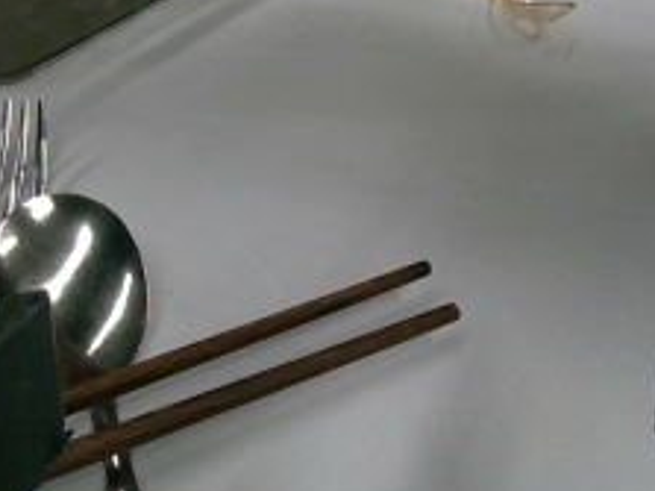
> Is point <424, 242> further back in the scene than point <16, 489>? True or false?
True
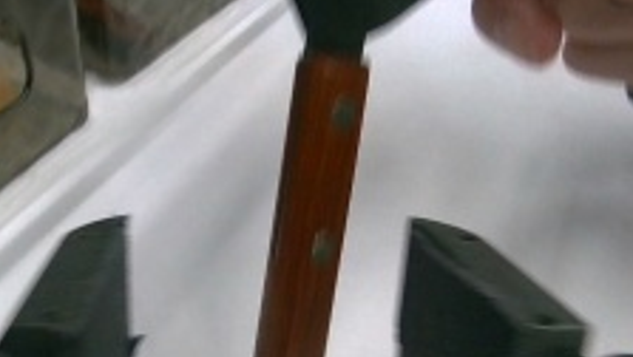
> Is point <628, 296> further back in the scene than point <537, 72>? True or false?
False
